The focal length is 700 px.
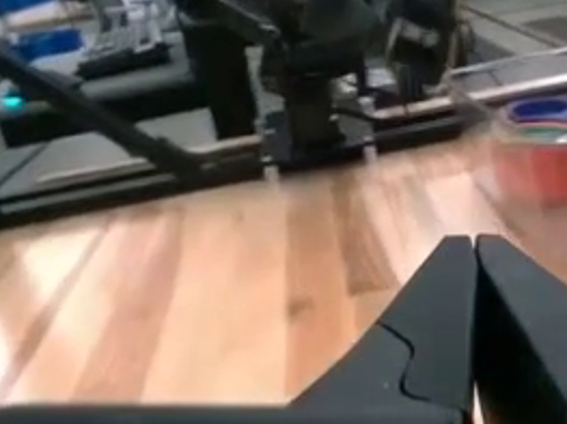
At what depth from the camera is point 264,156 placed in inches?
29.85

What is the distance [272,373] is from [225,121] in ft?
2.03

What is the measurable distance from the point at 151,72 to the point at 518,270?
3.373 ft

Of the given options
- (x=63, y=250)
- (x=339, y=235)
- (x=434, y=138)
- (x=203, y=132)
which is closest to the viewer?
(x=339, y=235)

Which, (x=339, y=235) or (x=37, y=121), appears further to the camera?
(x=37, y=121)

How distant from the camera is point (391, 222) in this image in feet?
1.88

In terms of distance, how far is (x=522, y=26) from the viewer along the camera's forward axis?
3780 mm

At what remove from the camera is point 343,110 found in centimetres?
76.2

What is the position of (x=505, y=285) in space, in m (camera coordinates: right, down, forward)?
(0.027, 0.009, 0.084)

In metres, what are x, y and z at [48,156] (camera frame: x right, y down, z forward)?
(-0.286, -0.072, 0.933)

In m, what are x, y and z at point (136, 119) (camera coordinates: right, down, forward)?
(-0.205, -0.136, 1.056)

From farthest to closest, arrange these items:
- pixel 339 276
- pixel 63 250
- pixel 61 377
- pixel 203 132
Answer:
pixel 203 132, pixel 63 250, pixel 339 276, pixel 61 377

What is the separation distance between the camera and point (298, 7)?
56.3 centimetres

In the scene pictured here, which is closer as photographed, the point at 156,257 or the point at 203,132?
the point at 156,257

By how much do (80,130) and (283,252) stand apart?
1.736 ft

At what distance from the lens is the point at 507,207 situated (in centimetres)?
52.3

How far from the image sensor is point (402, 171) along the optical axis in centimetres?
68.2

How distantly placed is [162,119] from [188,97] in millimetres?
50

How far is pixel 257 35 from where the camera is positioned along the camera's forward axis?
0.73 meters

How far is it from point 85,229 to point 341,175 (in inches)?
9.75

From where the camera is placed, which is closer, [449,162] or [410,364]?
[410,364]

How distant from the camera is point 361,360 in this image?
0.225ft

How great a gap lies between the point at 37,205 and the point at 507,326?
750 millimetres
